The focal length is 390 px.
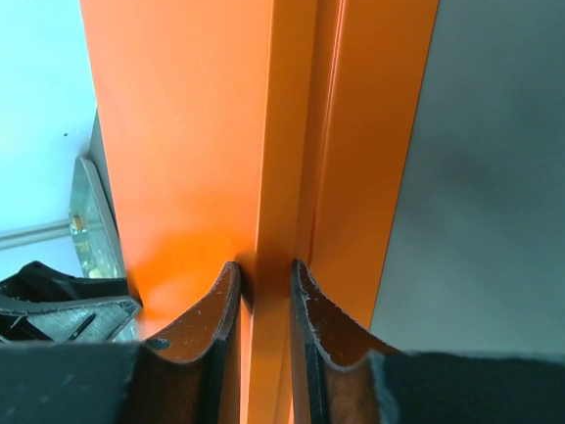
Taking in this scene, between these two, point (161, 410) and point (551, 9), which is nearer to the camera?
point (161, 410)

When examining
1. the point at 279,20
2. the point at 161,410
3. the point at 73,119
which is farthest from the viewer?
the point at 73,119

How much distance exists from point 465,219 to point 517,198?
0.83 inches

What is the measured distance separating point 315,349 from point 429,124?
0.12 m

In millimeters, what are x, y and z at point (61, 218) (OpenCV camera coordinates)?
(-483, 15, 828)

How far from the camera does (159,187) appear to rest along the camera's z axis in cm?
19.7

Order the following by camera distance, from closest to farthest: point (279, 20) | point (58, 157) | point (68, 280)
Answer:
point (279, 20)
point (68, 280)
point (58, 157)

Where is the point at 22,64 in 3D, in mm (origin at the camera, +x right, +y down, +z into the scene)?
(-286, -162, 417)

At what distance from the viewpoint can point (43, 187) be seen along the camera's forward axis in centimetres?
67.9

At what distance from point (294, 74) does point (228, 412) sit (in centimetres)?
8.6

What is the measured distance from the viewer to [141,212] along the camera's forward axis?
0.24 metres

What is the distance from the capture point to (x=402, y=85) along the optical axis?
0.14 meters

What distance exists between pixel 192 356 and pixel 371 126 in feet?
0.34

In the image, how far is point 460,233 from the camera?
6.04 inches

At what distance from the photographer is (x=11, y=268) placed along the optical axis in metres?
0.76

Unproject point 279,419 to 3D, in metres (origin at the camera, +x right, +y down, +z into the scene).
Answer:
(-0.001, 0.091, 0.166)

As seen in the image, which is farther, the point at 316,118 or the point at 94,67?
the point at 94,67

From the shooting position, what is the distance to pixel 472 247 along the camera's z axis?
0.494ft

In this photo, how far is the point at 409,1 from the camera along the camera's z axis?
12.7 cm

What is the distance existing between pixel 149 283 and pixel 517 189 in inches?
8.77

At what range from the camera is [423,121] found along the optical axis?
0.16 metres

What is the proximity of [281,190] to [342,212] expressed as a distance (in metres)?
0.03

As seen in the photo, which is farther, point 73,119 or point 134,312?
point 73,119
